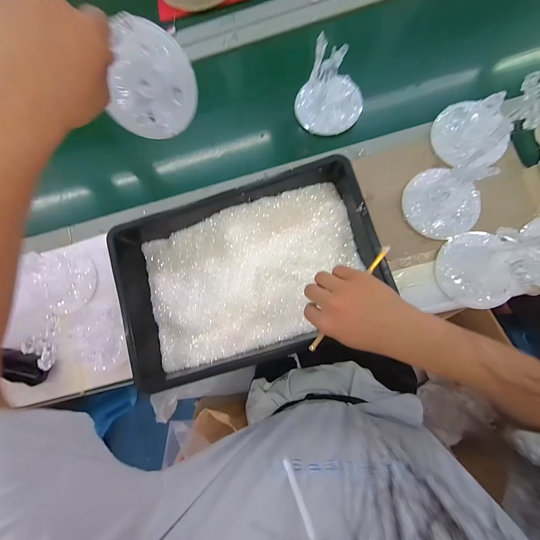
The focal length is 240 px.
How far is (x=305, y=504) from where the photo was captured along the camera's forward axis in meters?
0.230

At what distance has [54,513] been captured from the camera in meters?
0.203

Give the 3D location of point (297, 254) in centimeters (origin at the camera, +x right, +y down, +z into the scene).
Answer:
(4.8, -2.7, 43.0)

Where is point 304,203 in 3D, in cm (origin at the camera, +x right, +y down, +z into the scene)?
(6.1, -11.6, 42.6)

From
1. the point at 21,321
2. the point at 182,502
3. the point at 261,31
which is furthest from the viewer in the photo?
the point at 261,31

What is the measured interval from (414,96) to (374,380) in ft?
3.394

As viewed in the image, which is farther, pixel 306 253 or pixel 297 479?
pixel 306 253

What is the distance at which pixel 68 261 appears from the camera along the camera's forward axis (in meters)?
0.481

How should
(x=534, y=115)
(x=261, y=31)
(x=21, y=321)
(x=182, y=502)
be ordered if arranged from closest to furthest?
(x=182, y=502)
(x=534, y=115)
(x=21, y=321)
(x=261, y=31)

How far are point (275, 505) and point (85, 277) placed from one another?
0.497 m

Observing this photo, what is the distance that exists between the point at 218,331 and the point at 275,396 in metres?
0.211

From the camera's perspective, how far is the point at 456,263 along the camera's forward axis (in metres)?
0.415

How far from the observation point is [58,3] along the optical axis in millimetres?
191

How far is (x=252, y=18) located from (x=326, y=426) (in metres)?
0.802

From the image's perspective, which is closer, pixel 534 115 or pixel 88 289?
pixel 534 115

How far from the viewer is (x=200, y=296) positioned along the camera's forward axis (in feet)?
1.403

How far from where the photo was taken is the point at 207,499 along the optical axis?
23.6 centimetres

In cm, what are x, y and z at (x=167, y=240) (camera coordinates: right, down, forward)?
(-19.8, -5.7, 47.0)

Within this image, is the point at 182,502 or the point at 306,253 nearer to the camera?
the point at 182,502

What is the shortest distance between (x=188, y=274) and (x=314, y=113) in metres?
0.403

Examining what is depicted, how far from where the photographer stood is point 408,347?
10.17 inches

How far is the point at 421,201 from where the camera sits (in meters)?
0.431

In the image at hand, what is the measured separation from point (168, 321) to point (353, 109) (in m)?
0.543
